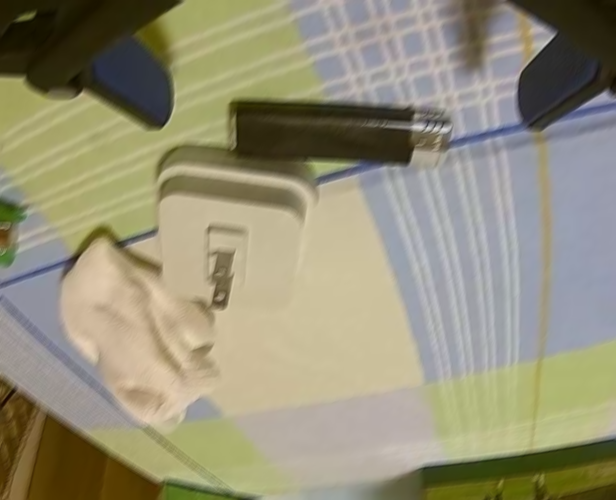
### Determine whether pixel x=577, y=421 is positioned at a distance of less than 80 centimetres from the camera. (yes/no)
yes

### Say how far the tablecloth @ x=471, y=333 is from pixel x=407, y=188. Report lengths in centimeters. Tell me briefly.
Somewhere around 11.5 centimetres.

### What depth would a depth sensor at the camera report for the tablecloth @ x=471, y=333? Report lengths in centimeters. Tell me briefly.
Somewhere near 28.7 centimetres.

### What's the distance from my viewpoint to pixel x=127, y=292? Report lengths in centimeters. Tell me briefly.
The camera is 23.3 centimetres from pixel x=127, y=292.

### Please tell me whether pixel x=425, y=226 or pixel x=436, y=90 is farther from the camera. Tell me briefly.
Pixel x=425, y=226 is further.

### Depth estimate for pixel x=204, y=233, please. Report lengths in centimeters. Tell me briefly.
Depth: 19.8 centimetres.

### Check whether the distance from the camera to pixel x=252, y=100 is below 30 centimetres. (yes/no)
yes

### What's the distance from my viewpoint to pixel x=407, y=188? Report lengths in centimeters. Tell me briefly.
21.4 centimetres, roughly.

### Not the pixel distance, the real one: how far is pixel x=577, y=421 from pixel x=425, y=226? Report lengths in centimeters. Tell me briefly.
About 26.9 centimetres, straight-line.

